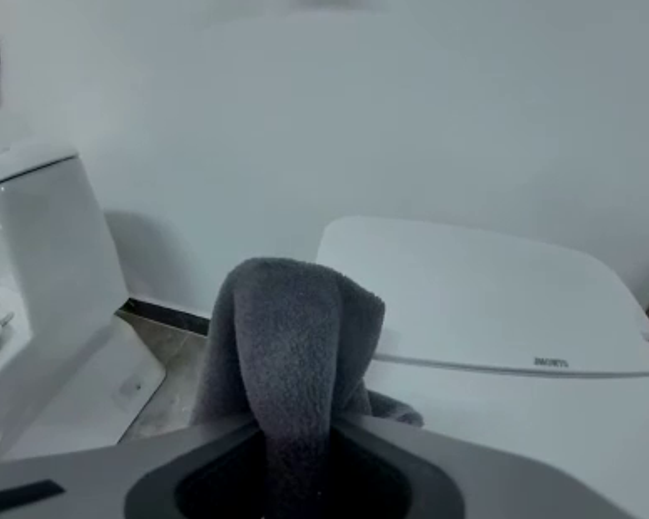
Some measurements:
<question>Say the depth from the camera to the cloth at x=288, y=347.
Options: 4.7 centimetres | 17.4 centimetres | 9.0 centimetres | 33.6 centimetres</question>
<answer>9.0 centimetres</answer>
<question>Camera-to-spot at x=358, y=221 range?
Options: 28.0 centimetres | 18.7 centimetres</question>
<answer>28.0 centimetres</answer>
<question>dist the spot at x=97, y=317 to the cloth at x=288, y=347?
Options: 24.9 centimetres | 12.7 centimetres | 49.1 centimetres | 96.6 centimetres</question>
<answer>49.1 centimetres</answer>
